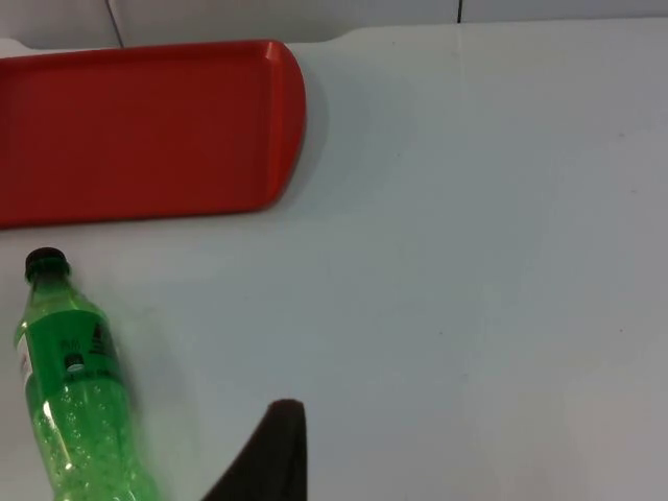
Pick the nearer of the spot at pixel (568,163) and the spot at pixel (654,327). The spot at pixel (654,327)
the spot at pixel (217,380) or the spot at pixel (665,161) nearer to camera The spot at pixel (217,380)
How far apart, point to point, are the spot at pixel (209,348) and the spot at pixel (578,225)? Report lengths in inches. 12.2 in
